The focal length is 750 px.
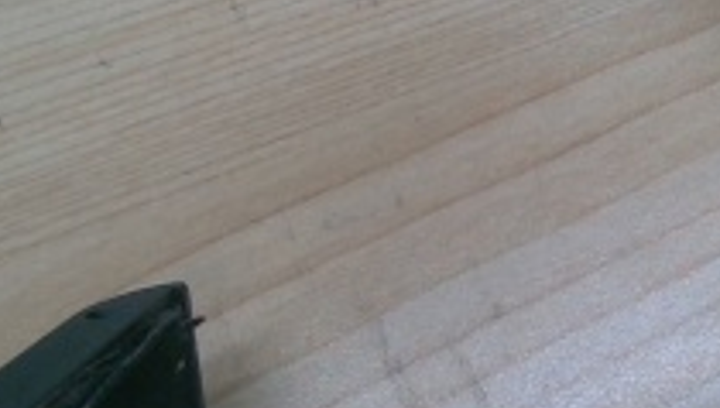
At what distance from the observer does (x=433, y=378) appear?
3.91 inches

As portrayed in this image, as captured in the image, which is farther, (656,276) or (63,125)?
(63,125)

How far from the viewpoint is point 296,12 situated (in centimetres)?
13.9

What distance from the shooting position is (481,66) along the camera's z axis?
0.414 feet

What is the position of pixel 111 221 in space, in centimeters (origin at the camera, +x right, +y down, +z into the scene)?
(-3.7, 0.3, 12.1)

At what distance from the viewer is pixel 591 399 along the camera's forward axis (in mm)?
94

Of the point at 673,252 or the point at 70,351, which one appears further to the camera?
the point at 673,252

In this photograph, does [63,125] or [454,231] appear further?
[63,125]

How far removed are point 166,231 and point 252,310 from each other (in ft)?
0.07

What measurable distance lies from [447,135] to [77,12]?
0.07m

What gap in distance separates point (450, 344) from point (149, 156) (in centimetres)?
5.8

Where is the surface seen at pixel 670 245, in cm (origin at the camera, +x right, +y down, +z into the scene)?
(4.5, 0.6, 10.3)

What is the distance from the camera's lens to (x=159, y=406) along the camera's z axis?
79 millimetres

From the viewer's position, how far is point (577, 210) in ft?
0.36

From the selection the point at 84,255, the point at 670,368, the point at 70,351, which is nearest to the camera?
the point at 70,351

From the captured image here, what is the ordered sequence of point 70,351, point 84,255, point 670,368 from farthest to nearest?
point 84,255 > point 670,368 > point 70,351

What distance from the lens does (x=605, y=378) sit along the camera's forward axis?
0.312ft

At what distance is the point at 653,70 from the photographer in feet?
0.39

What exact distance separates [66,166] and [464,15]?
0.07m

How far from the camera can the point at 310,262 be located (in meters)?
0.11

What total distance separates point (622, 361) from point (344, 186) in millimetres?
49

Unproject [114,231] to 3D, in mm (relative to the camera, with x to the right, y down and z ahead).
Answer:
(-36, 4, 119)

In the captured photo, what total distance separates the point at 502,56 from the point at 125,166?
0.209 feet
